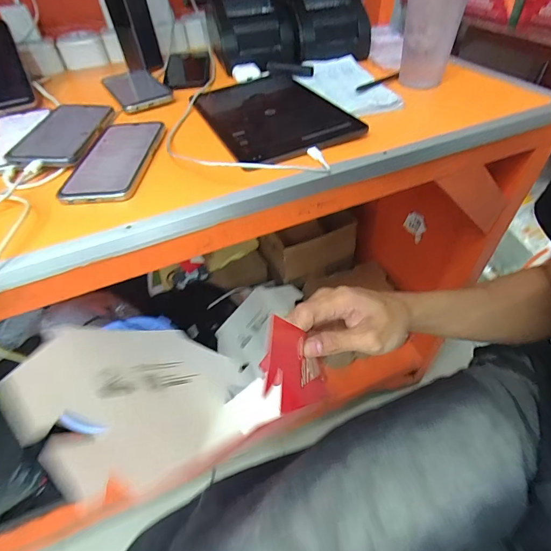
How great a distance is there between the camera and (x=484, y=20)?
787 millimetres

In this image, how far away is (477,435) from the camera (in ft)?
0.978

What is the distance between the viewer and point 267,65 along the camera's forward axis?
1.910 ft

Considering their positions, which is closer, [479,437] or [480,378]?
[479,437]

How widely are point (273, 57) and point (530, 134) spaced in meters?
0.439

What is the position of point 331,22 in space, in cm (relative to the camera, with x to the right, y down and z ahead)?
(10.0, -45.5, 61.8)

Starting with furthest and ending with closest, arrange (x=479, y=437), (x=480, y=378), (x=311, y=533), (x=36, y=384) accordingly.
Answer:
(x=480, y=378) → (x=479, y=437) → (x=36, y=384) → (x=311, y=533)

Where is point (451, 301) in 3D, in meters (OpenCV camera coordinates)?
(0.179, 0.026, 0.347)

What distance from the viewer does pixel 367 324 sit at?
0.297 meters

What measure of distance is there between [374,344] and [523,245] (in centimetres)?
90.7

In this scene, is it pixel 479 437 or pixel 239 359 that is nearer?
pixel 479 437

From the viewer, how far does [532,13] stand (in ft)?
2.396

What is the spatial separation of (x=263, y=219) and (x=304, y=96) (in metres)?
0.236

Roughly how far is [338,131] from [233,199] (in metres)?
0.170

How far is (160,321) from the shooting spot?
778 millimetres

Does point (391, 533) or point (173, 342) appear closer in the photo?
point (391, 533)

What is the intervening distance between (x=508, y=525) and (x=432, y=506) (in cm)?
8.6

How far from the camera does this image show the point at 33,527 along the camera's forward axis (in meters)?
0.740

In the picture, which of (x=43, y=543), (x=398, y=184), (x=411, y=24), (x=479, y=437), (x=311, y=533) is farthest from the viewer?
(x=43, y=543)

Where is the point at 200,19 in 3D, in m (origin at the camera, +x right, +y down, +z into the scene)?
(-0.158, -0.540, 0.731)

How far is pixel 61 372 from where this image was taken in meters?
0.287

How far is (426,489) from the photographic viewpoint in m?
0.264

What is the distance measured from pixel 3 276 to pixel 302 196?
28.6 centimetres
